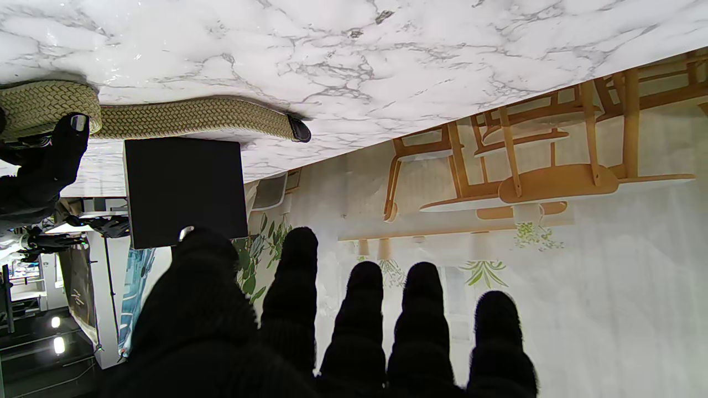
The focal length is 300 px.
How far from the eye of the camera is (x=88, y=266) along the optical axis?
268.8 cm

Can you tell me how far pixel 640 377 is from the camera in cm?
45.1

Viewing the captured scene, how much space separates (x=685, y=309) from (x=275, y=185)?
37.06 inches

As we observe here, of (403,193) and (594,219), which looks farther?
(403,193)

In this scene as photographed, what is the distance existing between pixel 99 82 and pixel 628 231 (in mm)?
705

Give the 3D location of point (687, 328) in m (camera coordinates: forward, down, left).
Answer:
(0.428, 0.170, -0.496)

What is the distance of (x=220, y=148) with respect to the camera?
44.1 centimetres

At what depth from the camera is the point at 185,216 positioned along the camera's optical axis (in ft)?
1.335

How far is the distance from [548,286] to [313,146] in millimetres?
475

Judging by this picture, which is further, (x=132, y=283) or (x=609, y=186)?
(x=132, y=283)

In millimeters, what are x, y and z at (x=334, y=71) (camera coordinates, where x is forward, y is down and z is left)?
(272, -126, 12)

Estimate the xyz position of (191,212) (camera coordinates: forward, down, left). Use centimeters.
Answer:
(41.2, 0.1, 21.3)

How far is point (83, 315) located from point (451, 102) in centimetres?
364.2

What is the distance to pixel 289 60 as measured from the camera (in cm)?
24.7

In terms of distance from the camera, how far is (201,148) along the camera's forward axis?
426mm

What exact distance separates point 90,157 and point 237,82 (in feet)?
1.135

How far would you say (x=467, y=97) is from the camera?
0.364 m

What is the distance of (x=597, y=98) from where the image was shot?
1.660 ft

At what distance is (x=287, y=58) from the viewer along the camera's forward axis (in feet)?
0.799

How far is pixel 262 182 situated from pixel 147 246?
0.673 metres

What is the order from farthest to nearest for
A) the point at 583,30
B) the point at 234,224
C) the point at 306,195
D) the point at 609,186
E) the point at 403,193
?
the point at 306,195, the point at 403,193, the point at 609,186, the point at 234,224, the point at 583,30

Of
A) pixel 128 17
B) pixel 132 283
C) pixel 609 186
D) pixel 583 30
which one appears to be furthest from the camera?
pixel 132 283

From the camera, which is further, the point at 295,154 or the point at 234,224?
the point at 295,154
